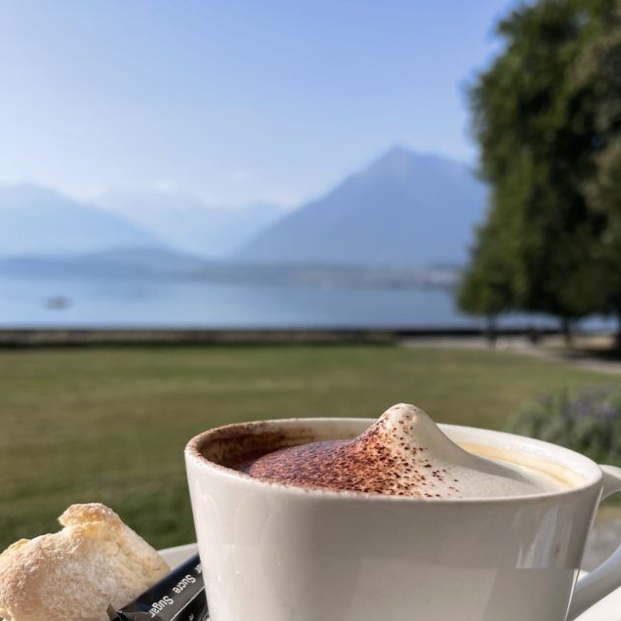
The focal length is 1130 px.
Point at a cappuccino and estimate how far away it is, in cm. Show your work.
Location: (391, 463)
Edge pixels: (223, 459), (564, 485)
Apparent size = sqrt((564 - 223)**2 + (485 - 459)**2) = 342 px
Real size ~ 7.7 cm
Distance from the camera = focal length * real size / apparent size = 1130 * 7.7 / 342 = 25.4 cm
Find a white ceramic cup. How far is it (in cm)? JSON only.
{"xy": [399, 602], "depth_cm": 22.6}
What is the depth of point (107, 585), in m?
0.281
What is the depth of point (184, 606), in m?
0.280
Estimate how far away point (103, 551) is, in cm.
28.3
